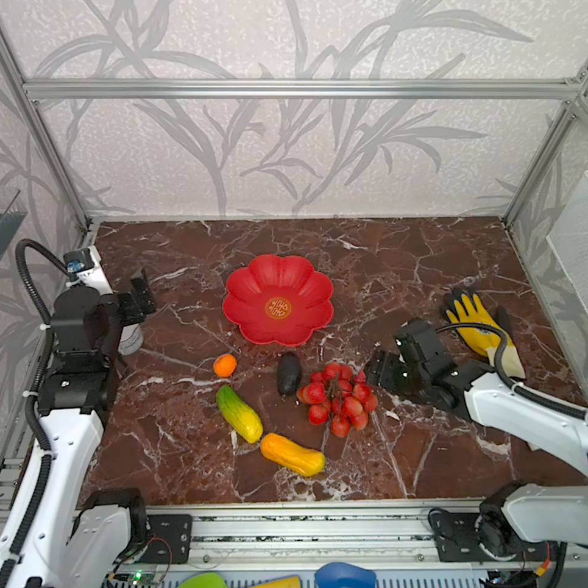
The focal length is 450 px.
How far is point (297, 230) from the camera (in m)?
1.220
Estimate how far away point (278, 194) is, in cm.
122.1
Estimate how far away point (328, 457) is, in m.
0.840
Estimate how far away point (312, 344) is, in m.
0.995
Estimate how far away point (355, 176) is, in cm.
118.1
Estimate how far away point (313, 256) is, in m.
1.164
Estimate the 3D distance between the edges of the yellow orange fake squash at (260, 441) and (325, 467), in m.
0.124
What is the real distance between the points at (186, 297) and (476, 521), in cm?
73.2
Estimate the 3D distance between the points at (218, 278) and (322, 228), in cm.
31.7
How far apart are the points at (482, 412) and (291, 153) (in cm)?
74.1
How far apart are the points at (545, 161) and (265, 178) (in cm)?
69.0
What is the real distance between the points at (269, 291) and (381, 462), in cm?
44.6
